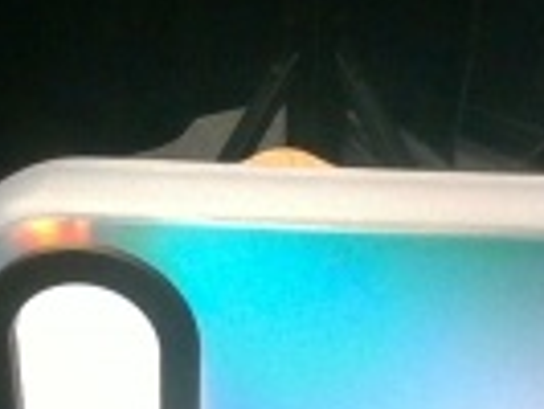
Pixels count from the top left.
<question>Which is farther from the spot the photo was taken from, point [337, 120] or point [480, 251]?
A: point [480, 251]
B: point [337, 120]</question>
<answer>B: point [337, 120]</answer>
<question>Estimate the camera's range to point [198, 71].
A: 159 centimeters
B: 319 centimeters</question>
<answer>A: 159 centimeters</answer>
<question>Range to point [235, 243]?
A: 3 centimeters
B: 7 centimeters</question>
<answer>B: 7 centimeters</answer>
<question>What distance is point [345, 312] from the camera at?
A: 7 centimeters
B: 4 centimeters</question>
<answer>A: 7 centimeters</answer>
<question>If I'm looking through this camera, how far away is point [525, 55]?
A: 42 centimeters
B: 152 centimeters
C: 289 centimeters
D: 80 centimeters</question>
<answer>B: 152 centimeters</answer>
